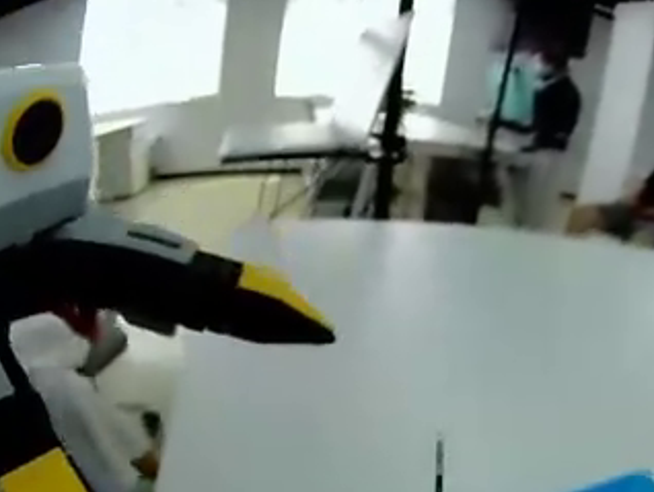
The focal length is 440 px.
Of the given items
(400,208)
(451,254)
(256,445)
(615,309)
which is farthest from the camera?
(400,208)

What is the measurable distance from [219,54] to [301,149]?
3.727m

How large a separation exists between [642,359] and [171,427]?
465mm

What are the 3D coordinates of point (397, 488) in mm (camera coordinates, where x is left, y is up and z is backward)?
(-39, -148, -234)

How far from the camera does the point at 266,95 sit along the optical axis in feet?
13.278

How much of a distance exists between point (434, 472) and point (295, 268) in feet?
1.095

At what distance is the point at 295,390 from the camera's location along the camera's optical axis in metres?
0.326

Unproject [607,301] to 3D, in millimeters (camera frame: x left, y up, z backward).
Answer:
(-375, -62, -497)

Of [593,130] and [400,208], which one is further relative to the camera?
[593,130]

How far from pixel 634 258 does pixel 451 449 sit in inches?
26.18

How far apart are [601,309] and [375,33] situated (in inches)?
26.84

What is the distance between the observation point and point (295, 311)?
0.588ft

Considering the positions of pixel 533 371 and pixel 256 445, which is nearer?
pixel 256 445

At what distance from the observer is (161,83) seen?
392.1cm

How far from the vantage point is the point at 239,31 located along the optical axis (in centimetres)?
381.3

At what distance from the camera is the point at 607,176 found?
345.1 cm

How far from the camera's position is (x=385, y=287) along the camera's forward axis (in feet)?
1.628

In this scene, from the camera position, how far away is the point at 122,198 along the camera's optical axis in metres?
3.769

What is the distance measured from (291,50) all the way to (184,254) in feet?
13.727

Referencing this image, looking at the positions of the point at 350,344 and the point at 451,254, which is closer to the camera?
the point at 350,344

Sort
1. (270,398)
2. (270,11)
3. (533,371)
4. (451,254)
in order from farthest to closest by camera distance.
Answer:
1. (270,11)
2. (451,254)
3. (533,371)
4. (270,398)

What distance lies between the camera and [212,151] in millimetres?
4214

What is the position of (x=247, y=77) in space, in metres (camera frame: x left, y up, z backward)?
(0.821, 1.645, -3.979)
